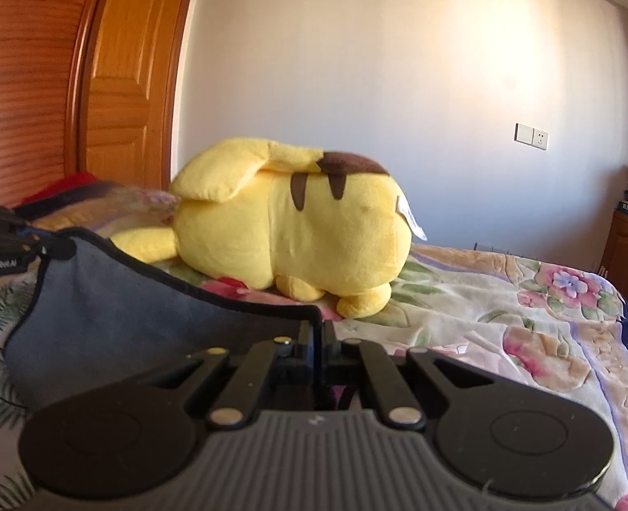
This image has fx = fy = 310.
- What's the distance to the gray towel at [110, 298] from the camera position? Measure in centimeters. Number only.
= 18.4
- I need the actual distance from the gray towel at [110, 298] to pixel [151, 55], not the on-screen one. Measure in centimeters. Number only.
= 172.2
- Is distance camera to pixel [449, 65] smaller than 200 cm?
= yes
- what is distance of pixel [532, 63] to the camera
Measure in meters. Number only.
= 0.909
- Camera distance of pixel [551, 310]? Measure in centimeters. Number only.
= 44.9
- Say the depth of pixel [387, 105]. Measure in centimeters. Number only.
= 123.7
